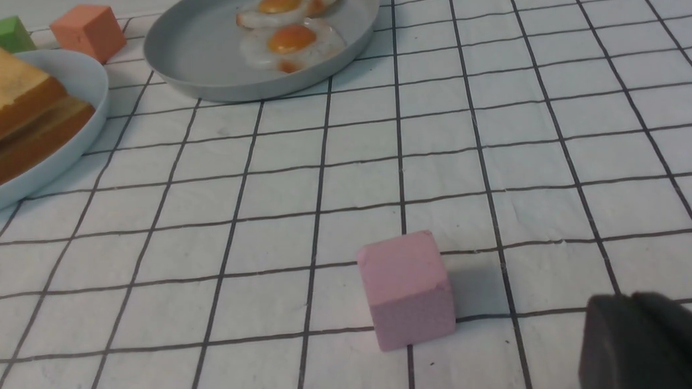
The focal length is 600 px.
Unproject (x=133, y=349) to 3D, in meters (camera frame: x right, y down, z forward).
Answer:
(-0.100, 0.073, 0.292)

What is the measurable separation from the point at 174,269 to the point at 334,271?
0.087m

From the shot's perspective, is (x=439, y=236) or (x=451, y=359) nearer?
(x=451, y=359)

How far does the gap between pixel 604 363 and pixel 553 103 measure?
12.01 inches

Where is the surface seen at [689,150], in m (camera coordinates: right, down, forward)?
(0.186, -0.024, 0.315)

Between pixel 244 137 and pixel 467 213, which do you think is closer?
pixel 467 213

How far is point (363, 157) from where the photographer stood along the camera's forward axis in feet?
1.194

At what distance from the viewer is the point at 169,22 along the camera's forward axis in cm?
51.1

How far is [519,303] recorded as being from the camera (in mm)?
267

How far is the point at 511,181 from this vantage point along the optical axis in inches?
12.77

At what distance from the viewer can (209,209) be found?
13.96 inches

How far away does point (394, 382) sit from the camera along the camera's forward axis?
25.2 cm

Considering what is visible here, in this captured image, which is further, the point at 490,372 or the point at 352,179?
the point at 352,179

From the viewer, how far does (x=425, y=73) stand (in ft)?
1.373

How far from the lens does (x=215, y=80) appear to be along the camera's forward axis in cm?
45.2

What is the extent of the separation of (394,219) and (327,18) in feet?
0.777

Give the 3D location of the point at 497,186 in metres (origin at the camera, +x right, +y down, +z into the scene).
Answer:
(0.083, -0.004, 0.324)

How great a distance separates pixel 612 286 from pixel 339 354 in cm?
12.6

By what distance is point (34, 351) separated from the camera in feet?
0.994

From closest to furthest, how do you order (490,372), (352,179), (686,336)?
(686,336) → (490,372) → (352,179)

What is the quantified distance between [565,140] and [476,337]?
0.470 ft

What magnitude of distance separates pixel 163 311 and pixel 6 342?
79 millimetres

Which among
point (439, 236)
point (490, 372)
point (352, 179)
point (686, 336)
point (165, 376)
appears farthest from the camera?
point (352, 179)
